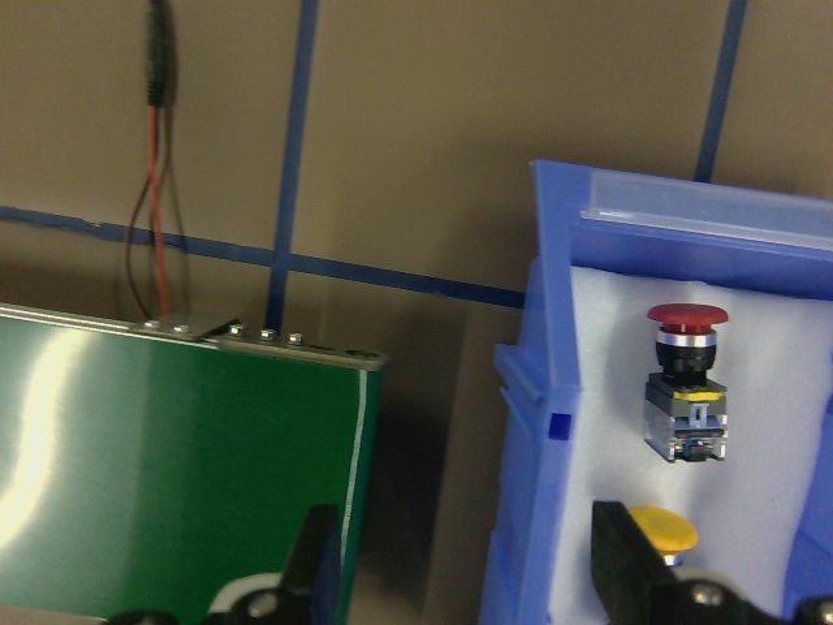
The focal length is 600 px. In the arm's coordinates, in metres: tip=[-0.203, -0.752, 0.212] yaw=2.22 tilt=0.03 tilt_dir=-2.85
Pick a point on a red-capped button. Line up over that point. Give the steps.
Red-capped button: pixel (678, 318)
Going straight down, the gripper lands at: (437, 388)
Gap right in the image ≈ 0.125 m
Gap up in the image ≈ 0.042 m
Image right, in the arm's axes = (cos(yaw), sin(yaw)) = (cos(2.22), sin(2.22)) = (-0.605, 0.797)
Image up, in the arm's axes = (-sin(yaw), cos(yaw)) = (-0.797, -0.605)
Move = gap right · image right + gap up · image up = 0.125 · (-0.605, 0.797) + 0.042 · (-0.797, -0.605) = (-0.109, 0.074) m
Goal = tip + move = (-0.203, -0.752) + (-0.109, 0.074) = (-0.312, -0.678) m
Length of the move = √((-0.109)² + 0.074²) = 0.132 m
Already lined up (within 0.02 m)? 0.132 ≥ 0.02, so no
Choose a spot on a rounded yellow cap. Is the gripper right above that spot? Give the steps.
Rounded yellow cap: pixel (669, 533)
Going straight down, the gripper lands at: (437, 388)
Gap right in the image ≈ 0.124 m
Gap up in the image ≈ -0.075 m
Image right, in the arm's axes = (cos(yaw), sin(yaw)) = (cos(2.22), sin(2.22)) = (-0.605, 0.797)
Image up, in the arm's axes = (-sin(yaw), cos(yaw)) = (-0.797, -0.605)
Move = gap right · image right + gap up · image up = 0.124 · (-0.605, 0.797) + (-0.075) · (-0.797, -0.605) = (-0.015, 0.144) m
Goal = tip + move = (-0.203, -0.752) + (-0.015, 0.144) = (-0.218, -0.608) m
Length of the move = √((-0.015)² + 0.144²) = 0.145 m
Lined up (within 0.02 m)? 0.145 ≥ 0.02, so no
